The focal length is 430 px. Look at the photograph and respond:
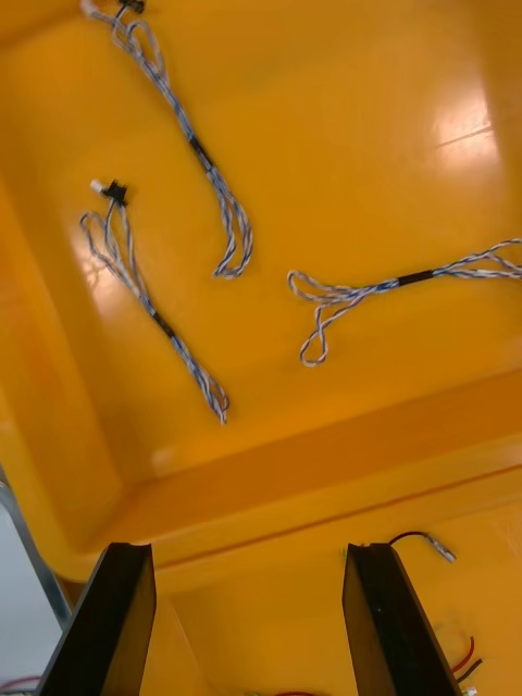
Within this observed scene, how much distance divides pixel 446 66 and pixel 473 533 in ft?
0.890

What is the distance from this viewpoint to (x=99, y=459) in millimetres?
263

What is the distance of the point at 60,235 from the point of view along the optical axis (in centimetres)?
25.2

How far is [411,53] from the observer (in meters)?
0.226

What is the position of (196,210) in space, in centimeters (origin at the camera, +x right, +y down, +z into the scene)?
(-3.2, -7.8, 24.5)

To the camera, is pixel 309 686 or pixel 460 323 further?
pixel 309 686

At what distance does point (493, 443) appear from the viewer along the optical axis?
0.192 m

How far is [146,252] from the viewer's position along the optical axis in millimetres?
250

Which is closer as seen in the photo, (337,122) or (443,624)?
(337,122)

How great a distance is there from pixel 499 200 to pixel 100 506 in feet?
0.931

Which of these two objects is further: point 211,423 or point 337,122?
point 211,423

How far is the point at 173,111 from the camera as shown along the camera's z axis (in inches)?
9.33

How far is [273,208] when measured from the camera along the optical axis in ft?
0.795

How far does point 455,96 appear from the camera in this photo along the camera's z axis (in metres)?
0.228

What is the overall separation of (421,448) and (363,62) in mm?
204

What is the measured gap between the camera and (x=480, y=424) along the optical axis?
0.684ft

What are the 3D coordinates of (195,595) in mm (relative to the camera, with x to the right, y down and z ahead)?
(-38, 166, 285)

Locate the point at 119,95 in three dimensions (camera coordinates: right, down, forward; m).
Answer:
(-0.074, -0.141, 0.238)

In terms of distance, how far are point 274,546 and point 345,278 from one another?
0.147 meters

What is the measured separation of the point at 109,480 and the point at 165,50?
25.1 centimetres

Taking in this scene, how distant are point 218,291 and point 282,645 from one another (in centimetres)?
23.9
